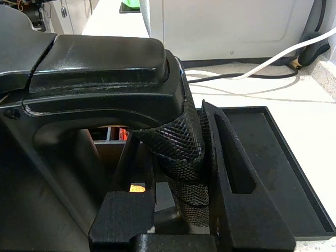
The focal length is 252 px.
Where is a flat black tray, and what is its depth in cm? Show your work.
Location: (270, 156)
Edges: (243, 107), (318, 239)
Apparent size = √((318 - 243)² + (239 - 107)²) = 152 px
Physical size ≈ 24.0 cm
Depth = focal length × physical size / apparent size = 252 × 24.0 / 152 = 39.8 cm
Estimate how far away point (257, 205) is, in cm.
7.6
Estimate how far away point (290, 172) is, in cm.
36.5
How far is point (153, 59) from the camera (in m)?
0.086
